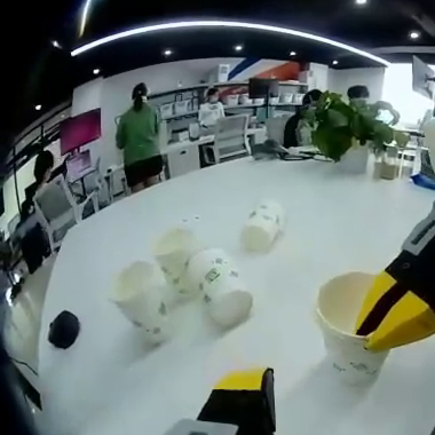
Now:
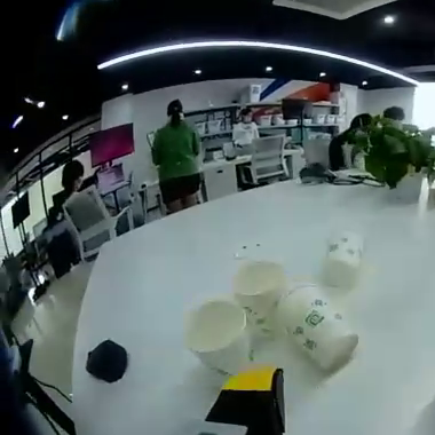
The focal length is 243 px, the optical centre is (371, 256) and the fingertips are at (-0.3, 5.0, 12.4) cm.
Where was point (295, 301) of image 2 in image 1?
[201, 260]
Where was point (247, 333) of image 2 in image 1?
[157, 289]
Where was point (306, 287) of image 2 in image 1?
[214, 248]
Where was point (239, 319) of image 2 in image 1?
[150, 275]
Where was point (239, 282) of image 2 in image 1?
[158, 245]
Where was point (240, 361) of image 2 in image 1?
[149, 312]
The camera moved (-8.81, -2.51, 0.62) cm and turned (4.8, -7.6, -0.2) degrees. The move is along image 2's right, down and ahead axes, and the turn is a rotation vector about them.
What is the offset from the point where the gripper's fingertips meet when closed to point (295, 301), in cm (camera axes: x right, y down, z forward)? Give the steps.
Same point in image 1: (201, 260)
Lens distortion: too large to triangulate
Depth by eye: about 25.6 cm
Right of the camera: about -8.4 cm
Down from the camera: about 5.0 cm
Offset = (right, down, depth) - fingertips = (-8.4, 5.0, 25.6) - (-0.3, 5.0, 12.4) = (-8.1, 0.0, 13.2) cm
Would the fingertips close on that exact spot? no
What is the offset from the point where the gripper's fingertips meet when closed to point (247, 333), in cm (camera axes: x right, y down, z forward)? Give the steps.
Same point in image 1: (157, 289)
Lens distortion: too large to triangulate
Depth by eye: about 20.6 cm
Right of the camera: about -12.1 cm
Down from the camera: about 7.5 cm
Offset = (right, down, depth) - fingertips = (-12.1, 7.5, 20.6) - (-0.3, 5.0, 12.4) = (-11.8, 2.5, 8.2) cm
Would the fingertips close on that exact spot? no
